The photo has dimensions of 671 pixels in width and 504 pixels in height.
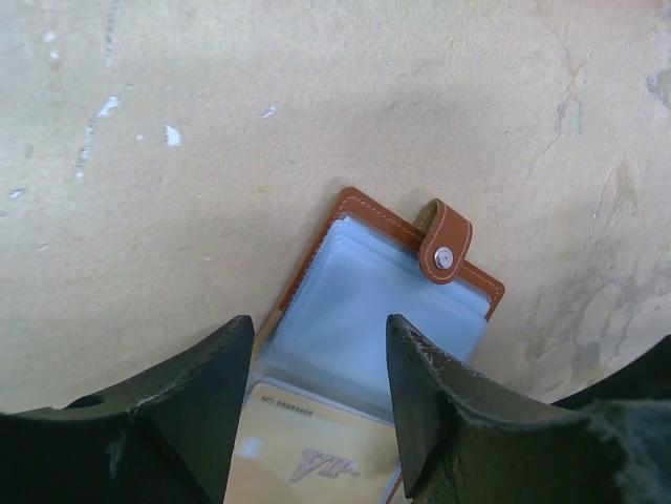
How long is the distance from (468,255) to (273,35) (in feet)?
0.435

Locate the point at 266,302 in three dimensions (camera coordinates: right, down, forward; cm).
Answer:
(-3.1, 2.0, 17.1)

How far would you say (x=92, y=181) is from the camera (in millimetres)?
141

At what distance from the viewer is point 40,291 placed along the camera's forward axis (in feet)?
0.462

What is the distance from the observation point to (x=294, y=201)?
0.550ft

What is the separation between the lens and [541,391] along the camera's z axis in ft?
0.798

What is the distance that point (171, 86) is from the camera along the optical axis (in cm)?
14.4

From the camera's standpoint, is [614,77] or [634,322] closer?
[614,77]

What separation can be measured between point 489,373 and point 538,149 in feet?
0.401

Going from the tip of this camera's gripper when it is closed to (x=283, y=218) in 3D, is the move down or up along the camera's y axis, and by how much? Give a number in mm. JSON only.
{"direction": "up", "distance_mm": 40}

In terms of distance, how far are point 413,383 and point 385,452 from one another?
12.1 cm

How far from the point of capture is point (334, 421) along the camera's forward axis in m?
0.184

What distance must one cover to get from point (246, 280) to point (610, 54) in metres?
0.222

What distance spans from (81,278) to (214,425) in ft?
0.272

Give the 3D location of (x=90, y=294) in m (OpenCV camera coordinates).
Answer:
(-0.091, 0.014, 0.147)

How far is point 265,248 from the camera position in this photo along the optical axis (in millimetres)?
167

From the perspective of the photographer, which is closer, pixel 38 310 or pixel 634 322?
pixel 38 310

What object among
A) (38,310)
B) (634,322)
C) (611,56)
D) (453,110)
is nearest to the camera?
(38,310)

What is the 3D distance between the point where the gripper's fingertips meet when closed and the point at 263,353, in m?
0.033

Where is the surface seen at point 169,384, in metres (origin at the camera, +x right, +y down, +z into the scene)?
(-0.035, 0.026, 0.083)

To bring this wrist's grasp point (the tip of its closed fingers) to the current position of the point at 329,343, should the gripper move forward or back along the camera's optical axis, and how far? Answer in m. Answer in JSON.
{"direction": "forward", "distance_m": 0.024}

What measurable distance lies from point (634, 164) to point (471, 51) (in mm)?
130

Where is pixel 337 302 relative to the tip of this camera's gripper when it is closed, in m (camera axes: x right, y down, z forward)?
(0.007, -0.005, 0.021)

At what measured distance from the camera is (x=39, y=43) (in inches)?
5.06

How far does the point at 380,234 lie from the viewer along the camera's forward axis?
6.74 inches

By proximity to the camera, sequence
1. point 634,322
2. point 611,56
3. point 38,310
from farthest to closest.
1. point 634,322
2. point 611,56
3. point 38,310

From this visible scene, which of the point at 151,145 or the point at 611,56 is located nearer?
the point at 151,145
